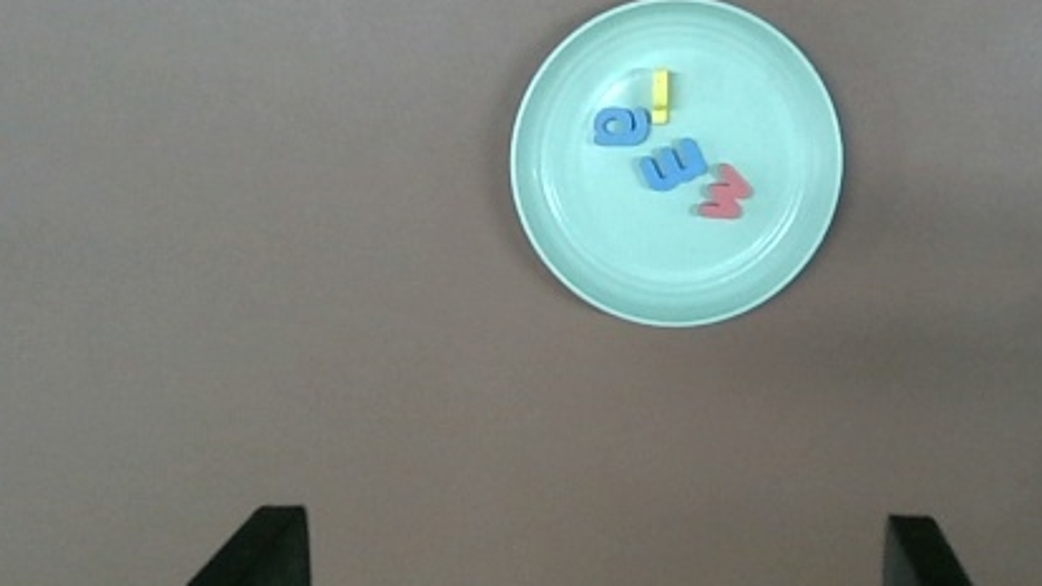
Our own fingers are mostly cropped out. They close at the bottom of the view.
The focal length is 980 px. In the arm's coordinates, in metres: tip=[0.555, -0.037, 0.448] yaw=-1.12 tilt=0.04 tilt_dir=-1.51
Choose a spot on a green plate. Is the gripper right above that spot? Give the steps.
Green plate: at (565, 222)
Going straight down, the gripper lands at: (618, 220)
Offset right in the picture ≈ -0.033 m
Offset up in the picture ≈ 0.000 m
Picture right, in the arm's axes = (cos(yaw), sin(yaw)) = (cos(-1.12), sin(-1.12)) = (0.436, -0.900)
Picture up, in the arm's axes = (-sin(yaw), cos(yaw)) = (0.900, 0.436)
Move = offset right * picture right + offset up * picture up = -0.033 * (0.436, -0.900) + 0.000 * (0.900, 0.436) = (-0.014, 0.030) m
New position = tip + move = (0.555, -0.037) + (-0.014, 0.030) = (0.541, -0.007) m
Length of the move = sqrt((-0.014)^2 + 0.030^2) = 0.033 m
Lined up (within 0.02 m)? 0.033 >= 0.02, so no
